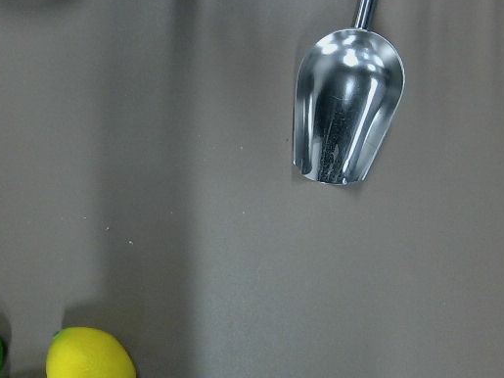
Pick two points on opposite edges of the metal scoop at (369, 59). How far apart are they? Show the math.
Actual size ≈ 8.2 cm
Edges: (320, 40), (403, 73)
Size in pixels = √((403 − 320)² + (73 − 40)²) = 89 px
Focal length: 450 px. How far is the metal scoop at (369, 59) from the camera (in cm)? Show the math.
Distance = focal length × actual size / size in pixels = 450 × 8.2 / 89 = 41.5 cm
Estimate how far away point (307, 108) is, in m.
0.430
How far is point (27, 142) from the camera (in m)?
0.446
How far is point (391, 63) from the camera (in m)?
0.414
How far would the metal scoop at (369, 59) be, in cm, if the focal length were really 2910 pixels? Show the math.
Distance = focal length × actual size / size in pixels = 2910 × 8.2 / 89 = 268.1 cm
